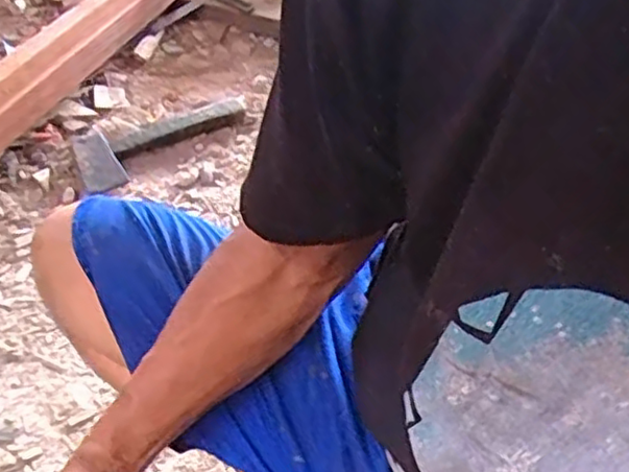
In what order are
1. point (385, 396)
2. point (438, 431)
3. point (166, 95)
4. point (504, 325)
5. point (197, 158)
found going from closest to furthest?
1. point (504, 325)
2. point (438, 431)
3. point (385, 396)
4. point (197, 158)
5. point (166, 95)

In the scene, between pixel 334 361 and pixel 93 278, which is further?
pixel 93 278

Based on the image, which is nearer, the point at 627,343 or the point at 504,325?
the point at 627,343

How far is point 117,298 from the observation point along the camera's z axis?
576mm

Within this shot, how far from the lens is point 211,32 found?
4.953 ft

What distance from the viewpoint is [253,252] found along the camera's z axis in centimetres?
46.3

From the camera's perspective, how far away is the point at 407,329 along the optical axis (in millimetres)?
440

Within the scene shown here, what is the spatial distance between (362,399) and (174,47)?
117.7 cm

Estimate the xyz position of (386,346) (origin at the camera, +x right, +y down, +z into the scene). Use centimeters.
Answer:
(4.5, 7.0, 44.1)

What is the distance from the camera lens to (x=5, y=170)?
3.709ft

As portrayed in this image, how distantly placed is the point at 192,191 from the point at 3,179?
1.024 feet

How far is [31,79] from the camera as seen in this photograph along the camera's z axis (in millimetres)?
1165

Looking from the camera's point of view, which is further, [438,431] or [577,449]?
[438,431]

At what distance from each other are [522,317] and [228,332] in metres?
0.252

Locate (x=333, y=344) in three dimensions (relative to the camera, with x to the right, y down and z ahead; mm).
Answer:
(13, 80, 513)

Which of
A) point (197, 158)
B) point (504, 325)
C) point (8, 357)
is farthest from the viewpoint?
point (197, 158)

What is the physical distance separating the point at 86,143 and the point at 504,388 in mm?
1019

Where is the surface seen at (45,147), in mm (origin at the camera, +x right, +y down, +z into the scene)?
(-469, -153, 1196)

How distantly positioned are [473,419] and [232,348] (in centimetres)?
21.6

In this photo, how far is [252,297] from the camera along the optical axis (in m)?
0.467

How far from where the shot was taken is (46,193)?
3.698 feet

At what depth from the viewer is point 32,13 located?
1.602m

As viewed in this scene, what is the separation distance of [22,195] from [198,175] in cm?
28.9
